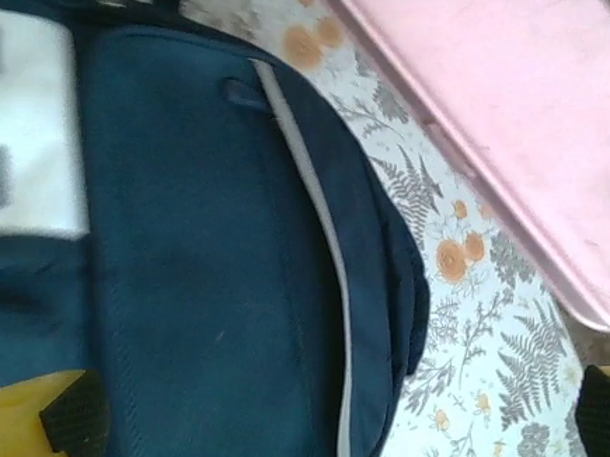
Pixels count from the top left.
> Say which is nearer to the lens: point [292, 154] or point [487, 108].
Point [487, 108] is closest.
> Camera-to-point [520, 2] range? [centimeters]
Approximately 20.7 centimeters.
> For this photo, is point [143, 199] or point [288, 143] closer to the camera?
Point [143, 199], I think.
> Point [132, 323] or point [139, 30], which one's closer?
Should be point [132, 323].
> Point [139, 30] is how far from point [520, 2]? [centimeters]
They're about 17.3 centimeters apart.
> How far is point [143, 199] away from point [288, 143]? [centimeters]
I'd say 9.5 centimeters.
